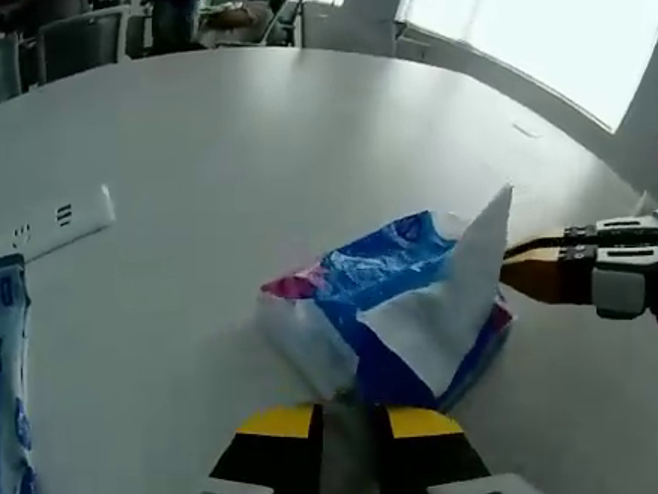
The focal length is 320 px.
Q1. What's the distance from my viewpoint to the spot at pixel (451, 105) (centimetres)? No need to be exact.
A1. 52 centimetres

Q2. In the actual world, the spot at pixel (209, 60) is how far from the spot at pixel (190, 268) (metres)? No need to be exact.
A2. 0.54 metres

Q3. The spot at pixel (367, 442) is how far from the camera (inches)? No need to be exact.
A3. 5 inches

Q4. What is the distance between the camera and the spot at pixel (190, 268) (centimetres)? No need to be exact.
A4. 18 centimetres

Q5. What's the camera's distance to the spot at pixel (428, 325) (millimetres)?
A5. 105 millimetres

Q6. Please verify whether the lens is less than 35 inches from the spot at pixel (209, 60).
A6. yes

